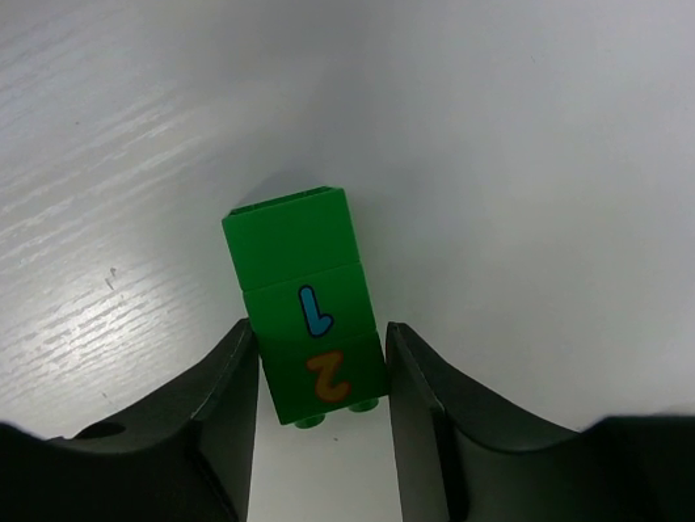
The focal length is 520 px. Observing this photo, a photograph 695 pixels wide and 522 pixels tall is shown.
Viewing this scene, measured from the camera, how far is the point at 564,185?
0.559 ft

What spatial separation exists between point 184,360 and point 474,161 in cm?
11.0

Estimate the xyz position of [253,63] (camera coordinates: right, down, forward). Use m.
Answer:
(-0.027, -0.057, 0.149)

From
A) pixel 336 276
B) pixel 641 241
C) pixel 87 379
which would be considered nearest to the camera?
pixel 336 276

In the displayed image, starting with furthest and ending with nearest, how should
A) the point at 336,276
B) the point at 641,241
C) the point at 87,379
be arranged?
the point at 641,241 > the point at 87,379 > the point at 336,276

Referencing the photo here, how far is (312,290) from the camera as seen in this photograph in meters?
0.131

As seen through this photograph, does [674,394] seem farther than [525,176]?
Yes

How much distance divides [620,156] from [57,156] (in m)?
0.176

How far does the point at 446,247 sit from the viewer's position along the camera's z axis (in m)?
0.168

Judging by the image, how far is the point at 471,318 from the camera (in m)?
0.173

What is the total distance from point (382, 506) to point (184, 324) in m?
0.094

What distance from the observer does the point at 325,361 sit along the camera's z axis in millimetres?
134

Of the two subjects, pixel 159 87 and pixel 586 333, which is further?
pixel 586 333

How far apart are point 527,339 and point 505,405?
94mm

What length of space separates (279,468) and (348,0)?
0.489 feet

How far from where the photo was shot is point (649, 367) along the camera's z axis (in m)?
0.187

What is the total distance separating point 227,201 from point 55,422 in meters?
0.088

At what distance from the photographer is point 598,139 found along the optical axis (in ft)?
0.556

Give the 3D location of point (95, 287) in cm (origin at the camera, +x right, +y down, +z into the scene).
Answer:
(-7.6, 0.8, 15.2)

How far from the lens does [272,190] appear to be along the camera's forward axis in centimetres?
15.6

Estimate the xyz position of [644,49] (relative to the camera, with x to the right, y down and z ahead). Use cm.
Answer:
(9.5, -6.8, 16.7)

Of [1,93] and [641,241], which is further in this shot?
[641,241]

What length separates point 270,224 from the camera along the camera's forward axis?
127 millimetres
